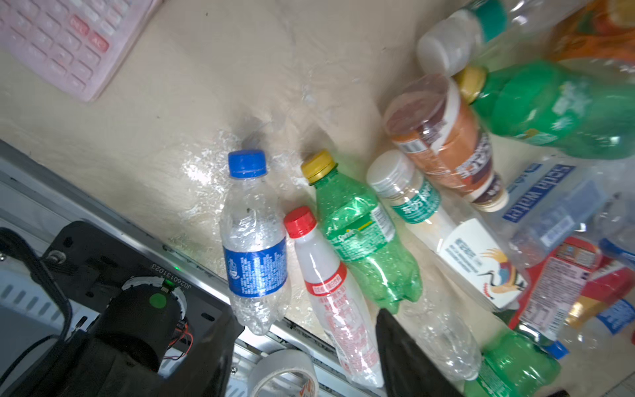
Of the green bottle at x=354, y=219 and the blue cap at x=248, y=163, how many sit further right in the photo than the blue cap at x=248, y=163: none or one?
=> One.
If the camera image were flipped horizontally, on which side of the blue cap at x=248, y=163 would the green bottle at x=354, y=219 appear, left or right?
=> Left.
